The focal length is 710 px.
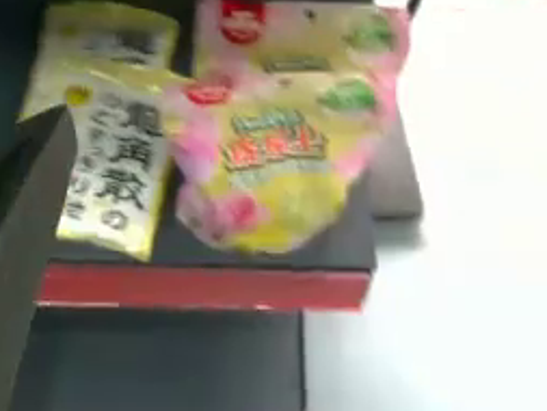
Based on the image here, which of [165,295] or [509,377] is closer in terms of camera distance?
[165,295]

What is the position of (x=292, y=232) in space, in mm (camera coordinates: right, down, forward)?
(20, 25, 649)

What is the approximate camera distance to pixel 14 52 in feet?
2.378

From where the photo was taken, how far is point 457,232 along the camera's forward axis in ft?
4.465

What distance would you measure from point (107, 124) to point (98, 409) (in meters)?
0.464

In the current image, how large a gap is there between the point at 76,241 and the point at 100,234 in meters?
0.023

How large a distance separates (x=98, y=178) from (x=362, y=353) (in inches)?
27.71

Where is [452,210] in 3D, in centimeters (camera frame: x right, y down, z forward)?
(35.4, 1.1, 138.1)

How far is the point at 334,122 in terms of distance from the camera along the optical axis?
54.4 cm

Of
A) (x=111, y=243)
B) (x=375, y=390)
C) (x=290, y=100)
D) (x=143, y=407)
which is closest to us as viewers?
(x=290, y=100)

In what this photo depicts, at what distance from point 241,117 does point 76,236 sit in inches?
7.91

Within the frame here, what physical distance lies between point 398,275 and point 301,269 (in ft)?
2.190

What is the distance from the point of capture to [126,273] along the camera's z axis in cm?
63.9

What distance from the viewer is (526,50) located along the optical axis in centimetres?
159.2

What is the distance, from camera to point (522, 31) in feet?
5.293

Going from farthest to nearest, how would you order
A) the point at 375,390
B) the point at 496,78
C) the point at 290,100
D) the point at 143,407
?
1. the point at 496,78
2. the point at 375,390
3. the point at 143,407
4. the point at 290,100

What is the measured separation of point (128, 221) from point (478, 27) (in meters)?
1.216

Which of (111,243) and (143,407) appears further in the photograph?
(143,407)

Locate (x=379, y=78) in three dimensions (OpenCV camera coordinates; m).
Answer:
(0.080, -0.093, 0.520)

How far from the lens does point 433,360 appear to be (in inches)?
48.96

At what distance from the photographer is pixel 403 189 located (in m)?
1.336

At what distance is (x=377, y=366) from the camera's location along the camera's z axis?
1215 mm

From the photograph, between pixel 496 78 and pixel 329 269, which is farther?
pixel 496 78
